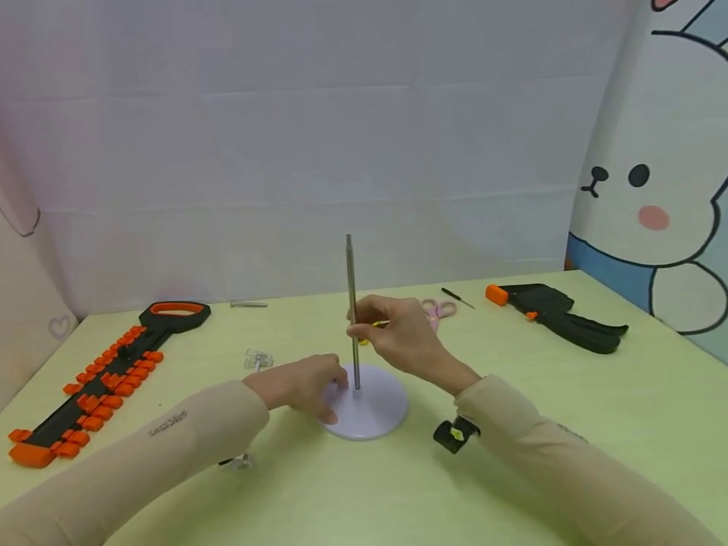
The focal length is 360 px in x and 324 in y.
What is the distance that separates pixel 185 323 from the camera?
24.62 inches

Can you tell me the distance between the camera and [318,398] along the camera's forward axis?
39.9 cm

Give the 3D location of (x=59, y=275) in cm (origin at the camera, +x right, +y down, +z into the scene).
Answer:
(-55.9, 0.6, 60.0)

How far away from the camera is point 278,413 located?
0.46 metres

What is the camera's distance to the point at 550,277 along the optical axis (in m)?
0.76

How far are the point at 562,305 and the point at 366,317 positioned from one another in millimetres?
396

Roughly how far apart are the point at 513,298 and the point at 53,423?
720mm

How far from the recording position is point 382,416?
0.45 meters

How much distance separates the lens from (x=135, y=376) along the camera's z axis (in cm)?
49.9

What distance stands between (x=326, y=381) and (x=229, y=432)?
0.13 metres

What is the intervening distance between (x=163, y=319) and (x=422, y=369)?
49.7 cm

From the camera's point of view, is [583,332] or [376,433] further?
[583,332]

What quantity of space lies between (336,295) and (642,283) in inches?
20.02

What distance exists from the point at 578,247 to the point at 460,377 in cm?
55.6

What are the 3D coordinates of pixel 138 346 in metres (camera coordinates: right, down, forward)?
(-0.372, 0.134, 0.556)

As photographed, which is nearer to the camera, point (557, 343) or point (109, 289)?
point (557, 343)

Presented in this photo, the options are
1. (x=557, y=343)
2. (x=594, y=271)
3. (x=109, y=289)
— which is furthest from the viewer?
(x=594, y=271)

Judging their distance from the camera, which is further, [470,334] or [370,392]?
[470,334]

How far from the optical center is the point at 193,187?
579 mm

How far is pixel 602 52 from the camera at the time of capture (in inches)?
24.54

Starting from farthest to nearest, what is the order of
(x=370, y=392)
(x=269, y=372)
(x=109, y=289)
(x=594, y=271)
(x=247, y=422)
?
(x=594, y=271), (x=109, y=289), (x=370, y=392), (x=269, y=372), (x=247, y=422)

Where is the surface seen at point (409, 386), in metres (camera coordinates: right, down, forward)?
(0.060, 0.172, 0.506)

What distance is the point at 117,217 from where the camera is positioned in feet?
1.89
